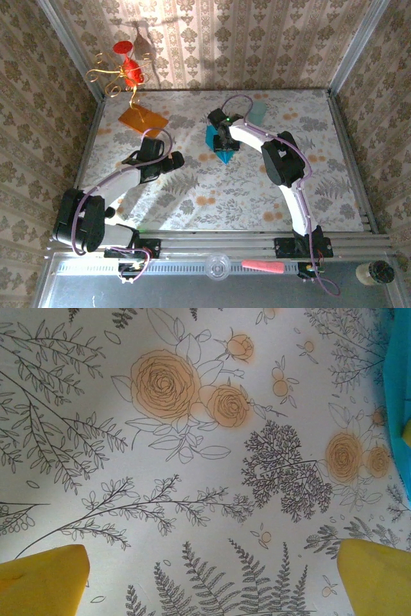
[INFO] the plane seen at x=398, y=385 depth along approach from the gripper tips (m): 0.144
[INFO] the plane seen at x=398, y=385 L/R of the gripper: right
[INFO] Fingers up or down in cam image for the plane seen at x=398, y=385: up
